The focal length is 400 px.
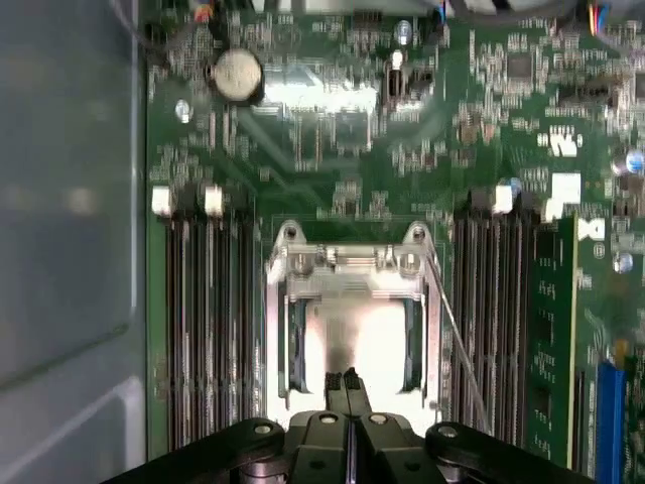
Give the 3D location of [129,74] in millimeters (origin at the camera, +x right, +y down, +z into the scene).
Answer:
(-77, -71, 160)

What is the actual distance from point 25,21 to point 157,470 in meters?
0.115

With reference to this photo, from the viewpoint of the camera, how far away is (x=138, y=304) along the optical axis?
168 mm

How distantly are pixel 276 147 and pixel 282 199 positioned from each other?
2.2cm

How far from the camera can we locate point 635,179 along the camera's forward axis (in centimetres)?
17.4

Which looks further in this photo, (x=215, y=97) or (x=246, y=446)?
(x=215, y=97)

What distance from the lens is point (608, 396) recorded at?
0.174 metres

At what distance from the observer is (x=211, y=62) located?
0.561ft

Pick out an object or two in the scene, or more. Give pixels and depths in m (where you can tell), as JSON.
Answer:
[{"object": "thin wire lever", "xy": [456, 338]}, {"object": "cpu cover", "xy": [348, 270], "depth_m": 0.168}]

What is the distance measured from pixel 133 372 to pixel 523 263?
17.2cm

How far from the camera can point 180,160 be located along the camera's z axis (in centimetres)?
17.2

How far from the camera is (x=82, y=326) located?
0.422ft

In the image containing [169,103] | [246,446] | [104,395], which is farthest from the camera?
[169,103]

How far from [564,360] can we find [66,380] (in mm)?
172

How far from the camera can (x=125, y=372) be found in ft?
0.523

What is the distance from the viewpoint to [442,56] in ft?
0.568

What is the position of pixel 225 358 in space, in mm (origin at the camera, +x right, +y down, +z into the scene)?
(-41, 47, 173)

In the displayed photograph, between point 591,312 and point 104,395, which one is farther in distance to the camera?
point 591,312
